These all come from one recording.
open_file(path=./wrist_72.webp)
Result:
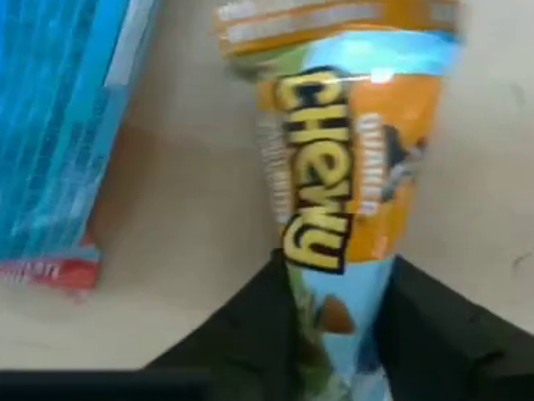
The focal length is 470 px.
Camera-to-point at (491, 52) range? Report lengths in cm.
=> approximately 9.2 centimetres
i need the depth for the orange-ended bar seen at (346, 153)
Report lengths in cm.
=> approximately 7.2 centimetres
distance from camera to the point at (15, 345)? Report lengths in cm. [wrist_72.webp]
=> approximately 13.4 centimetres
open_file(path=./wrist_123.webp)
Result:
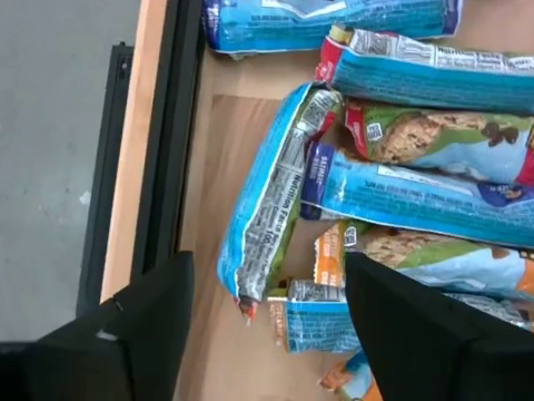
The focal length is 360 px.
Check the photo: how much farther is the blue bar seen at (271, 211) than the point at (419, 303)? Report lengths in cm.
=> approximately 10.1 centimetres
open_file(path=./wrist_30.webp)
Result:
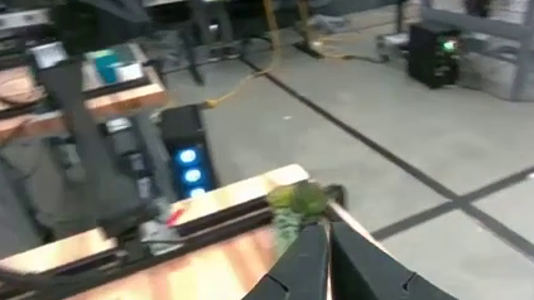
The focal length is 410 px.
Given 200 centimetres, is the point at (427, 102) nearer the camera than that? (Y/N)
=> N
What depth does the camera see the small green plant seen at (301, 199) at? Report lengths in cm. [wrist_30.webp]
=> approximately 73.6 centimetres
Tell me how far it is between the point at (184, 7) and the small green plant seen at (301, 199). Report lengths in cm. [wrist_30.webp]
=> approximately 42.9 centimetres
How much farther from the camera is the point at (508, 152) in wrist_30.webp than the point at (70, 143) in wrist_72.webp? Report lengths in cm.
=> 234.3 centimetres
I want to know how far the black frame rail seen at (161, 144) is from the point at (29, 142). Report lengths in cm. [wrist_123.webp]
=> approximately 111.5 centimetres
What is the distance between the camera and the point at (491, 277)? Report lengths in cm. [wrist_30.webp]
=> approximately 161.5 centimetres
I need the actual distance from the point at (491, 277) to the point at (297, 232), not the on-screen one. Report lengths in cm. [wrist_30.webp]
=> approximately 130.6 centimetres
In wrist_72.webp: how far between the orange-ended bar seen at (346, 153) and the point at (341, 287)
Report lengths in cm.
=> approximately 2.3 centimetres
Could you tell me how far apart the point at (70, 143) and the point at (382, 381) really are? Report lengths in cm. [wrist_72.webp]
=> approximately 7.6 centimetres
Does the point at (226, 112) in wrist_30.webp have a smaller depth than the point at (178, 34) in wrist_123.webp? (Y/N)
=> N
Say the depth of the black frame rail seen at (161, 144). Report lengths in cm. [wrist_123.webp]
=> approximately 18.9 centimetres
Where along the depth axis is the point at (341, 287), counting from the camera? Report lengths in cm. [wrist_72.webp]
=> approximately 7.9 centimetres
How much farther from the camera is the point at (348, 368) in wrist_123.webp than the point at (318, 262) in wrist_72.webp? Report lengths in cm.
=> 9.6 centimetres
